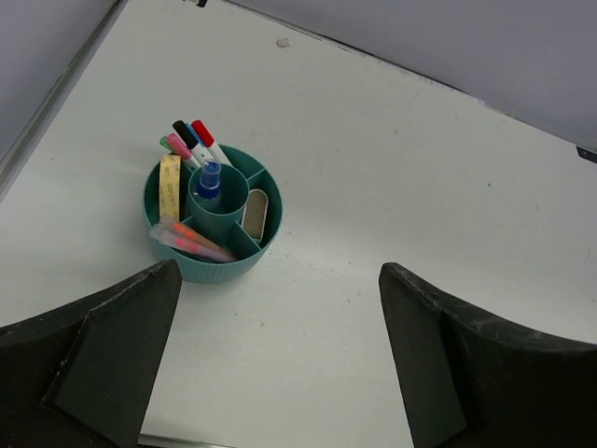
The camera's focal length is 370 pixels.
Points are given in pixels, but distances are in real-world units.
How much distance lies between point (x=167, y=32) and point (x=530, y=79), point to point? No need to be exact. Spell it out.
seven hundred twenty-nine millimetres
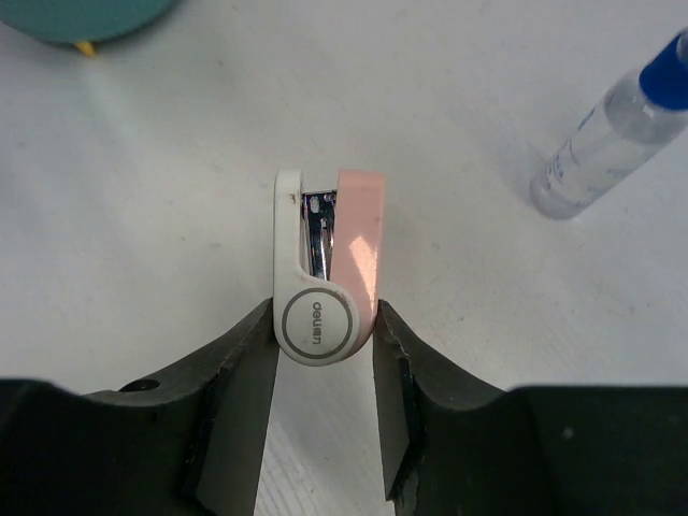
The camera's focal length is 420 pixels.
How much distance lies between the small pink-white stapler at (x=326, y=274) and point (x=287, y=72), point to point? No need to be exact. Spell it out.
one hundred ninety-one millimetres
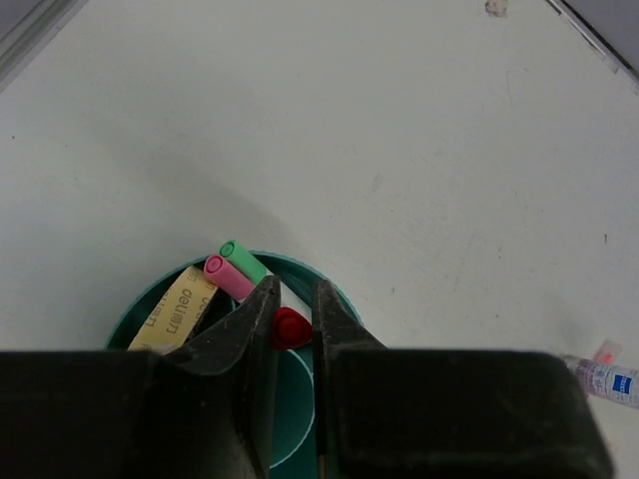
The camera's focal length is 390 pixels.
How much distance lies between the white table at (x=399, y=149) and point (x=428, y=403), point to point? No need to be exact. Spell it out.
three hundred thirty-nine millimetres
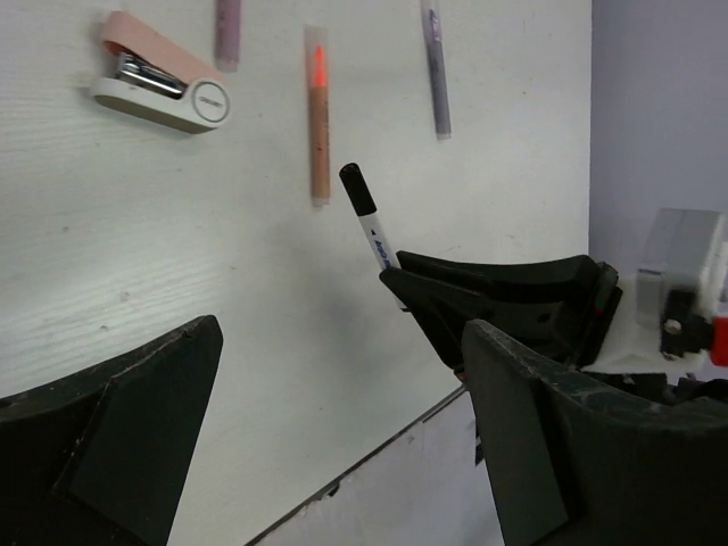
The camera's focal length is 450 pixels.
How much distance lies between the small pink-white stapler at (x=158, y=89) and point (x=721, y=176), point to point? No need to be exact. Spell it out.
six hundred ninety-eight millimetres
